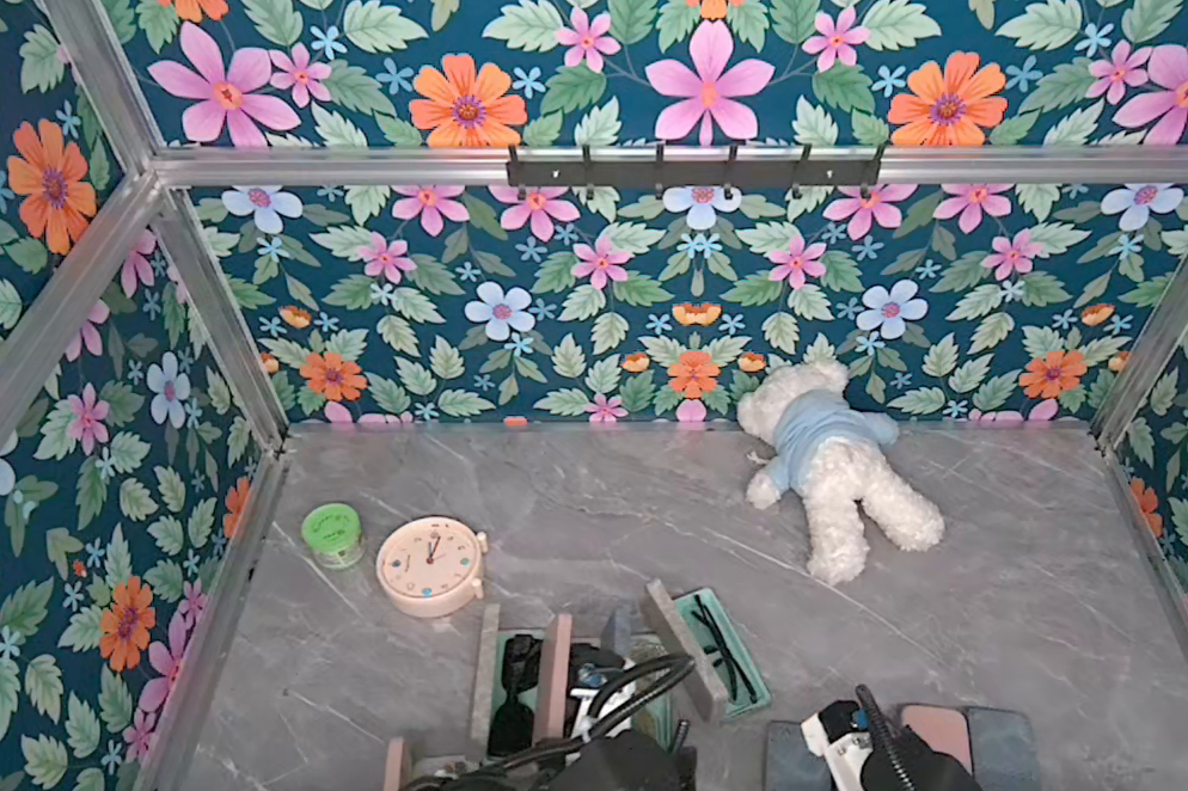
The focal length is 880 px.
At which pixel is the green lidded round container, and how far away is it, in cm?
(332, 532), 105.1 cm
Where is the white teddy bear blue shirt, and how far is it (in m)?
(818, 440), 1.082 m
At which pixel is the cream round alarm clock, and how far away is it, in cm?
(429, 565), 104.7 cm
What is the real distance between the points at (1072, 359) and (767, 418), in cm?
42.2
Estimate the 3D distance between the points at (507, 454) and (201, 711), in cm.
48.4
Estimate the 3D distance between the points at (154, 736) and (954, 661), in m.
0.911
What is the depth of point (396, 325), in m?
1.131
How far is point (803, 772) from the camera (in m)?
0.881
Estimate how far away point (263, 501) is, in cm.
120.0
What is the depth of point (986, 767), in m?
0.883
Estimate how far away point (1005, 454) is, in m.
1.199
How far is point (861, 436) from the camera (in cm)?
109.0
